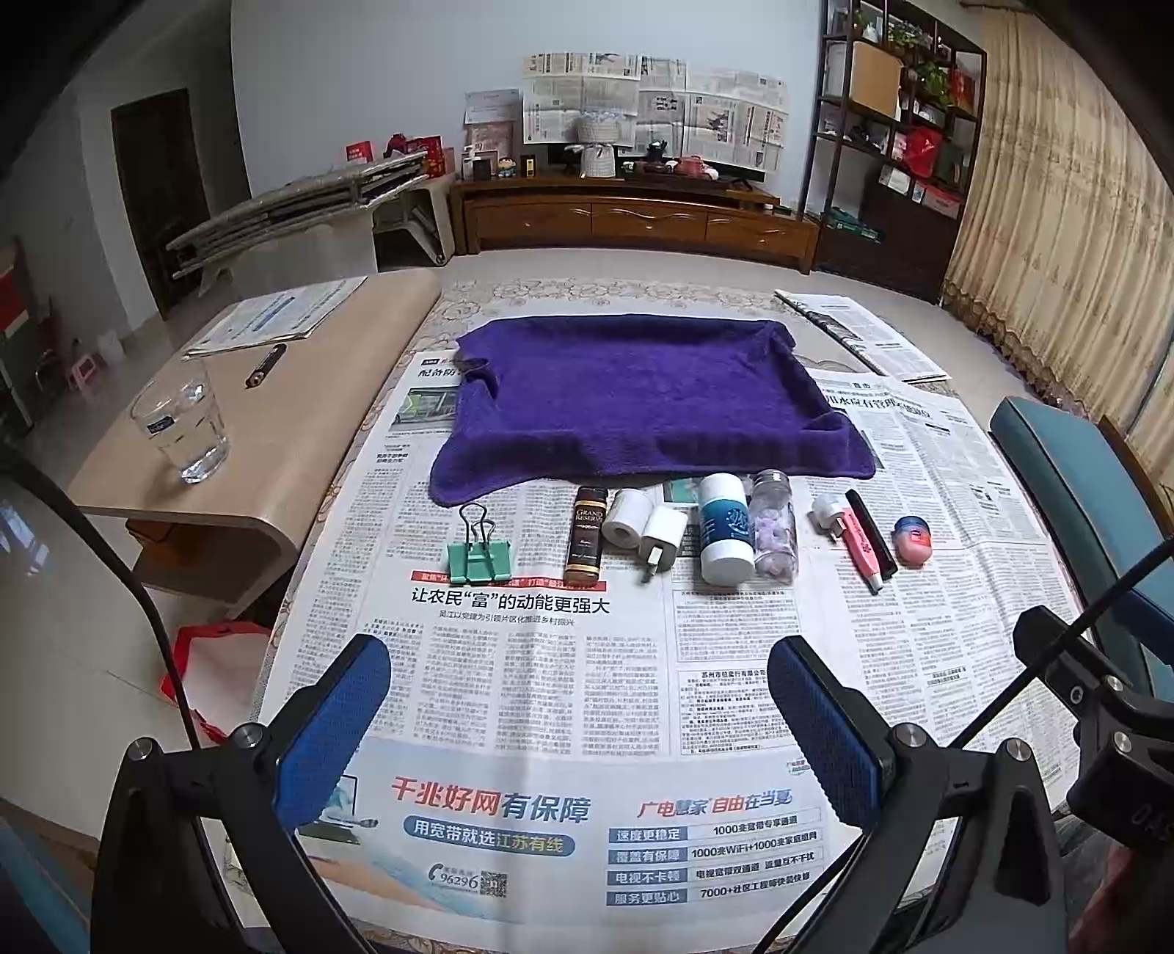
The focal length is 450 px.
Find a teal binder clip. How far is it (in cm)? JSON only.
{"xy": [478, 561], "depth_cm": 29.5}
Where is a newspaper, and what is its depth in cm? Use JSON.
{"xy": [572, 770], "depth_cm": 21.9}
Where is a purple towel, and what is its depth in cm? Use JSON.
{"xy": [569, 395], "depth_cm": 42.7}
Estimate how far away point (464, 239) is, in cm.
189.0
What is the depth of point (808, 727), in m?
0.08
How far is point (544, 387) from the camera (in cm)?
43.6
